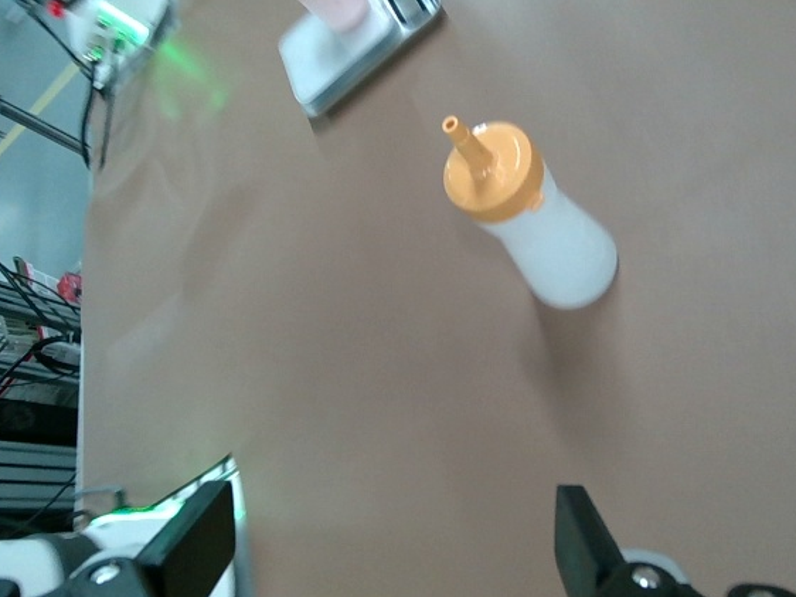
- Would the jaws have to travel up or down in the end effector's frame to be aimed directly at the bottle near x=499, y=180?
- You'd move up.
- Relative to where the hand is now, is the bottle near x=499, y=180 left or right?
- Should be right.
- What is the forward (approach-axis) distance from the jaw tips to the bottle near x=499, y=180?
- Roughly 13.3 centimeters.
